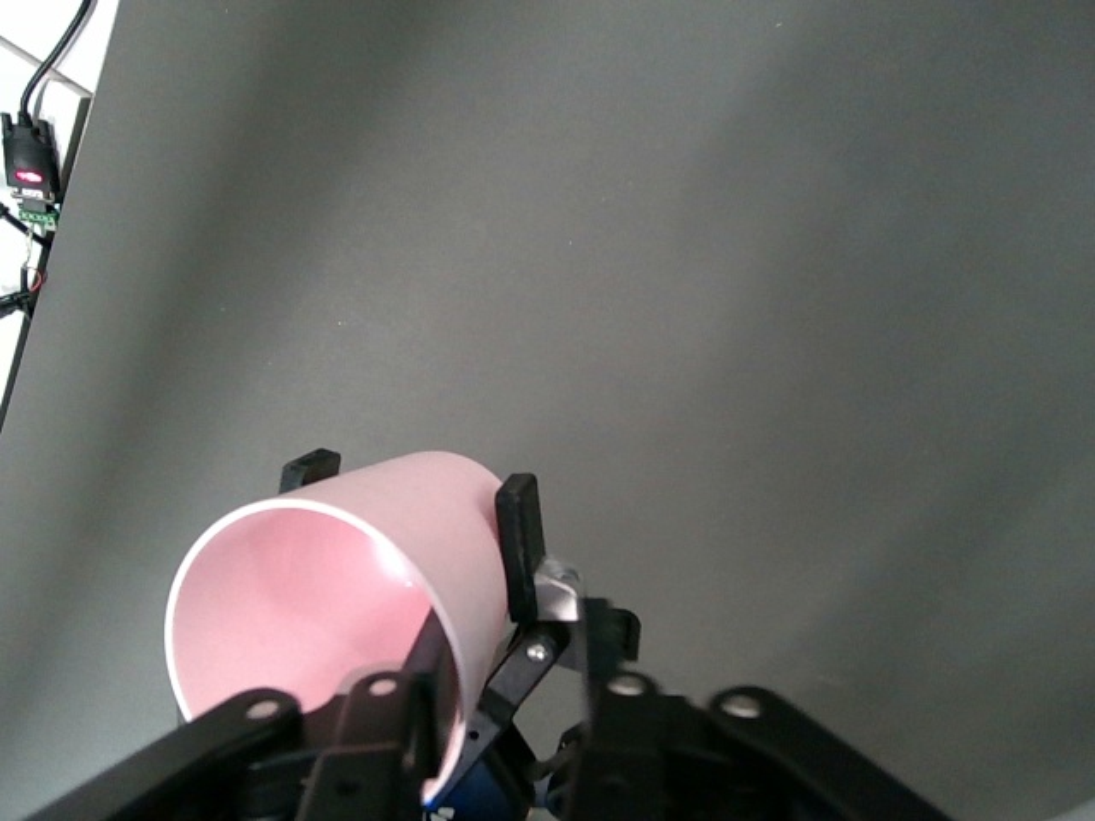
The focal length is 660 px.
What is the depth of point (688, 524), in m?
0.622
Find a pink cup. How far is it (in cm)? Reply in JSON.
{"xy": [313, 585], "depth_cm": 19.6}
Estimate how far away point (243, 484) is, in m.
0.650
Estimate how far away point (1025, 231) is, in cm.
48.9
